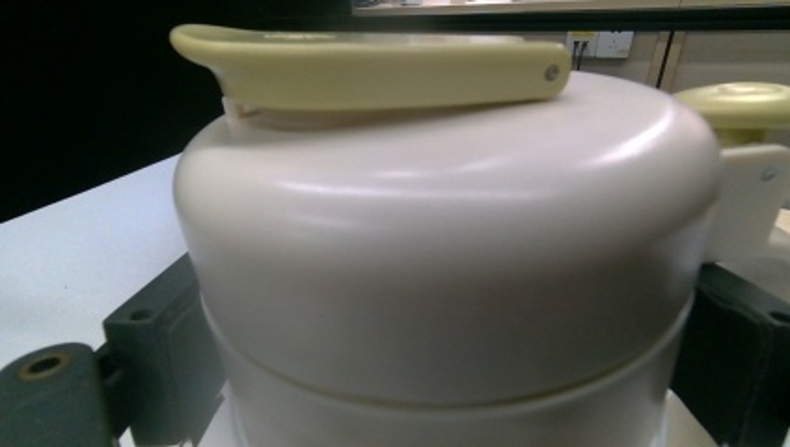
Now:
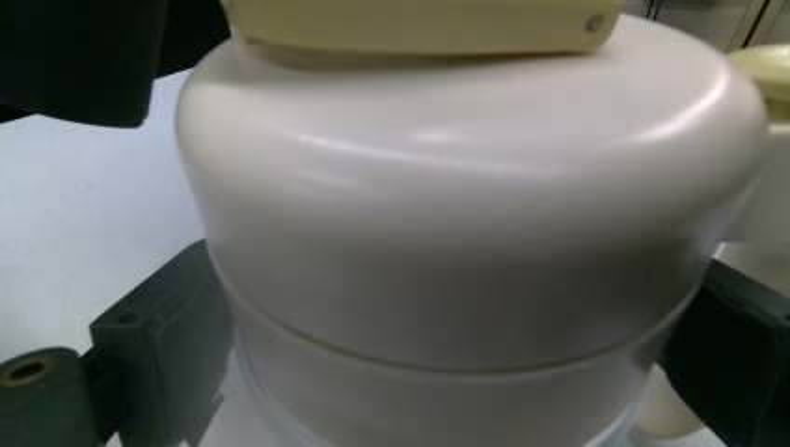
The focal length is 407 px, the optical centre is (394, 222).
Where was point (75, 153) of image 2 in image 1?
[50, 255]
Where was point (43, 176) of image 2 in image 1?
[20, 280]
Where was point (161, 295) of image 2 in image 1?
on the gripper
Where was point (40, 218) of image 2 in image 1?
[19, 322]
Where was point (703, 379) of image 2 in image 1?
on the gripper
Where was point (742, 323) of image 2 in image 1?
on the gripper
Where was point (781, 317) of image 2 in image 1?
on the gripper
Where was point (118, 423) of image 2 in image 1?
on the gripper
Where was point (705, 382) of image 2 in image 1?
on the gripper
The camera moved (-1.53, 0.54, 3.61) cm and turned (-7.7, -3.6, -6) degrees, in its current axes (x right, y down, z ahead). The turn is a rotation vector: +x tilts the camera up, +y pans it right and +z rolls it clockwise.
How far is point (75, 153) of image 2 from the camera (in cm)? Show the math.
In image 1: (50, 255)
Lens distortion: small
Corrected for the turn = (50, 255) rotated by (7.7, 3.6, 6) degrees = (92, 167)
Shift in x = 92 - 75 = 17 px
Pixels from centre = 92 - 394 = -302 px
Depth = (focal length · move right - pixels from centre · move ahead) / shift = (407 · (-1.53) - (-302) · 3.61) / 17 = (-622.71 - (-1090.22)) / 17 = 467.51 / 17 = 27.5 cm
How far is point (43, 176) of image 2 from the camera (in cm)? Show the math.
In image 1: (20, 280)
Lens distortion: small
Corrected for the turn = (20, 280) rotated by (7.7, 3.6, 6) degrees = (65, 188)
Shift in x = 65 - 43 = 22 px
Pixels from centre = 65 - 394 = -329 px
Depth = (focal length · move right - pixels from centre · move ahead) / shift = (407 · (-1.53) - (-329) · 3.61) / 22 = (-622.71 - (-1187.69)) / 22 = 564.98 / 22 = 25.7 cm
